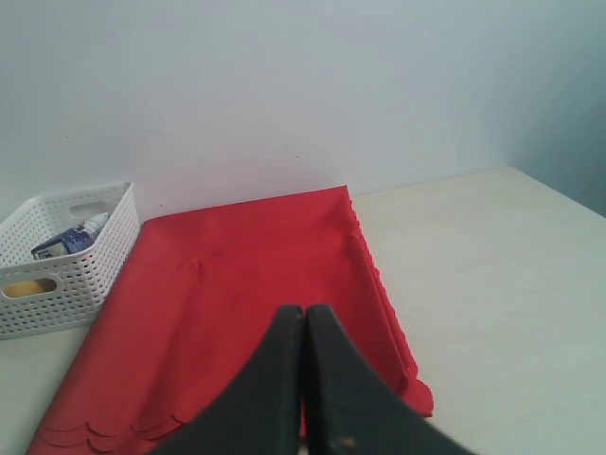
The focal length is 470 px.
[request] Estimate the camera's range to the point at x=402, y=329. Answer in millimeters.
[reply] Around 435 millimeters
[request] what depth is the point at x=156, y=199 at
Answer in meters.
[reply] Around 0.687 meters
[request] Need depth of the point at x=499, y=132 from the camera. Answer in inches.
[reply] Around 28.2 inches
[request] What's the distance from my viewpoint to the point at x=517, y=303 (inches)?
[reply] Around 17.7 inches
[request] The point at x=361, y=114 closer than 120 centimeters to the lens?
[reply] Yes
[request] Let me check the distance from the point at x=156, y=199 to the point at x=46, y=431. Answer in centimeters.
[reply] Around 37.7 centimeters
